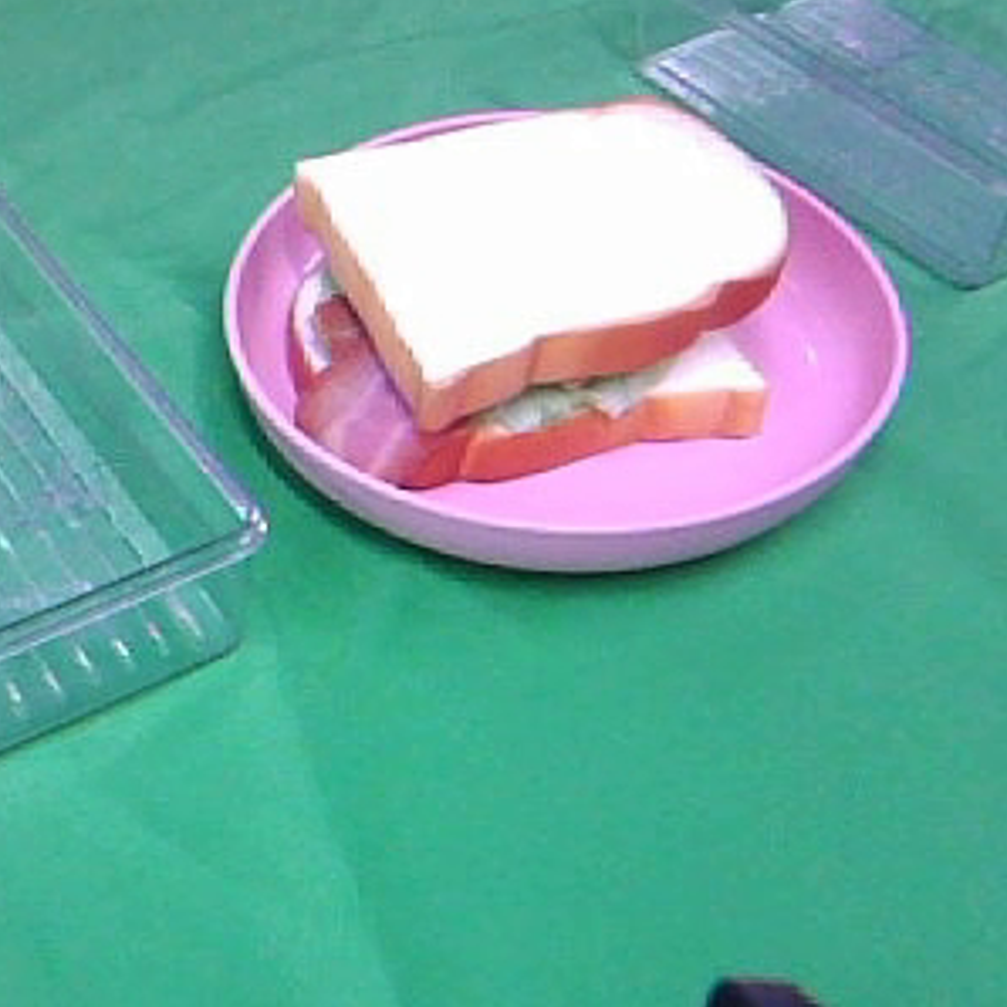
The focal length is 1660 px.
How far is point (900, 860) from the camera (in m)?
0.425
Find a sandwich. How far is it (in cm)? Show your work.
Location: (528, 288)
Edge pixels: (288, 335), (784, 252)
Size in the image = √((784 - 288)² + (335 - 252)²) = 503 px
True size ≈ 15.1 cm
Depth = focal length · true size / size in the image = 1660 · 15.1 / 503 = 49.8 cm
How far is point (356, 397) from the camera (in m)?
0.501
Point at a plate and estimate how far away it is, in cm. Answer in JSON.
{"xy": [829, 336], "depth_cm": 53.8}
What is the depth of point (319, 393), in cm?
50.6
